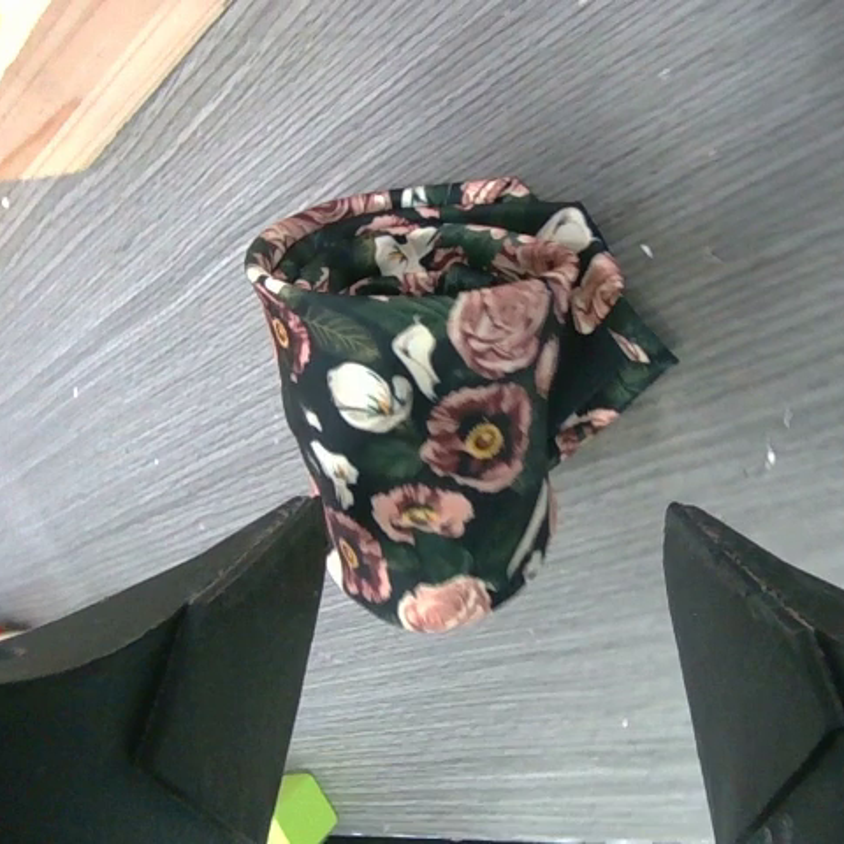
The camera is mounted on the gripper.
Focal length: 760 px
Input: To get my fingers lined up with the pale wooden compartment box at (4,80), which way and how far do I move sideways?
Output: 11.7 centimeters to the left
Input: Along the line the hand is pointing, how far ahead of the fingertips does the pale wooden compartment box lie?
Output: 9.6 centimeters
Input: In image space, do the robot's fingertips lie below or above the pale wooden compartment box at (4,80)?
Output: below
